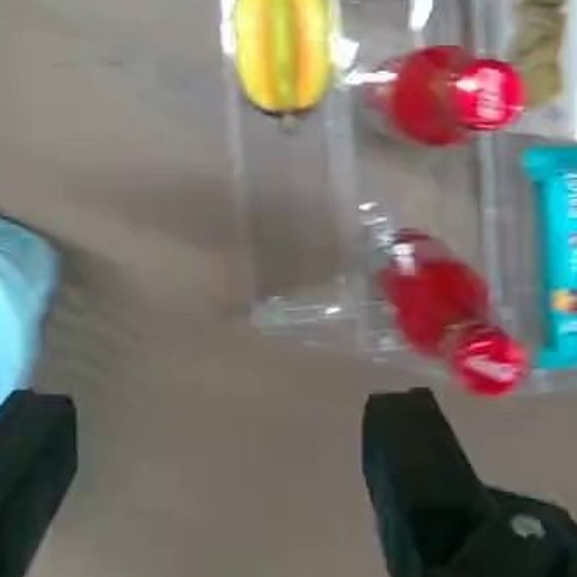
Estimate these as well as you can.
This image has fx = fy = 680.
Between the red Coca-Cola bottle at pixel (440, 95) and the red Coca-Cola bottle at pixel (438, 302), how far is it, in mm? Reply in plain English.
The estimated distance from the red Coca-Cola bottle at pixel (440, 95) to the red Coca-Cola bottle at pixel (438, 302) is 105 millimetres.
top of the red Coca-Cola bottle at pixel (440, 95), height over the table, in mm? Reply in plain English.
The top of the red Coca-Cola bottle at pixel (440, 95) is 263 millimetres above the table.
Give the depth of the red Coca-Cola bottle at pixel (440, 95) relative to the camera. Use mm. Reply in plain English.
The scene depth at the red Coca-Cola bottle at pixel (440, 95) is 289 millimetres.
